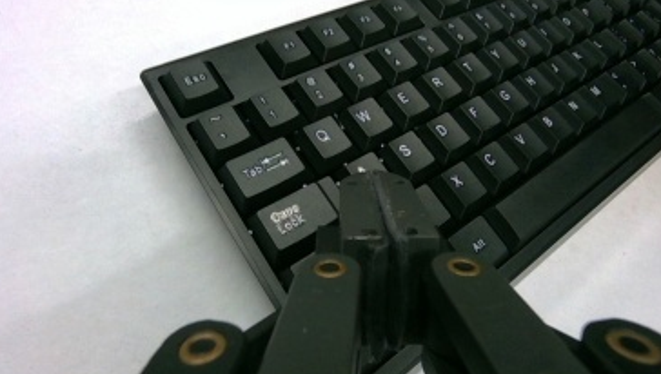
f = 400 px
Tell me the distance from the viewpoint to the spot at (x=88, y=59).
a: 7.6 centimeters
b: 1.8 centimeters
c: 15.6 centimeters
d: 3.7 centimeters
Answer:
c
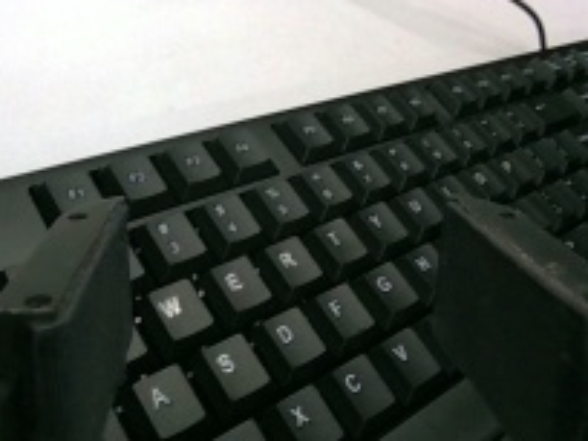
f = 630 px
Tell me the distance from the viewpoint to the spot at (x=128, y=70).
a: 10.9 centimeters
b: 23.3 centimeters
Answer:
b
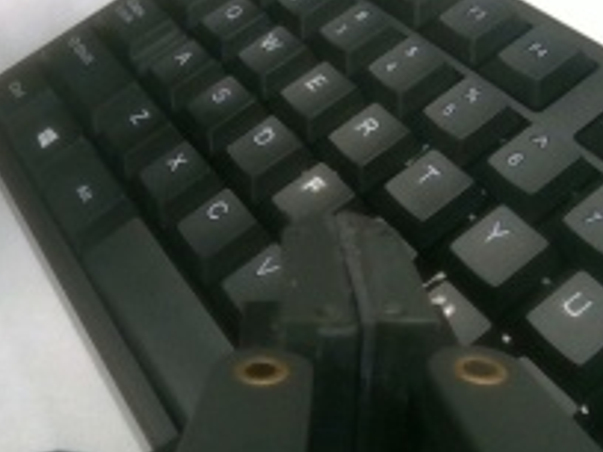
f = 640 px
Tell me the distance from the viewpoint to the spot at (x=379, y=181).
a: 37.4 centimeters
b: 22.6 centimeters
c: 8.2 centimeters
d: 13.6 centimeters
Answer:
d
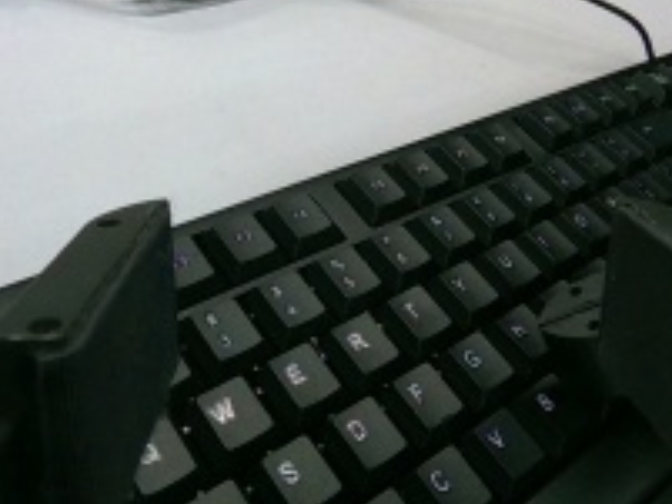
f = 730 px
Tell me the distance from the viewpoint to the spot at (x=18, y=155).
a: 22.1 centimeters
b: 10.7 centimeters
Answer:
a
